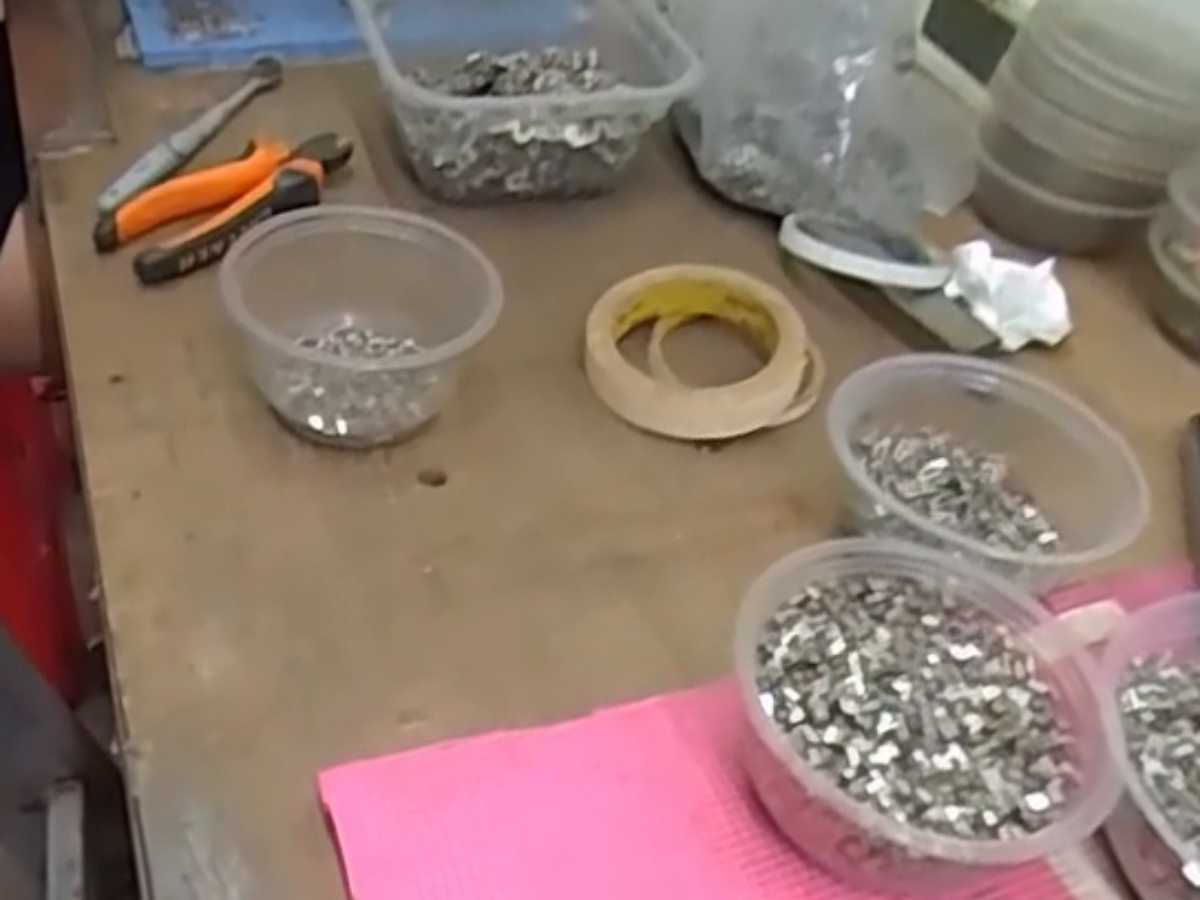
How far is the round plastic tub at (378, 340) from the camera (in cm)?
57.0
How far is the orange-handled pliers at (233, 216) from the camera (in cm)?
67.0
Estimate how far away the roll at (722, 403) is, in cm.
60.9
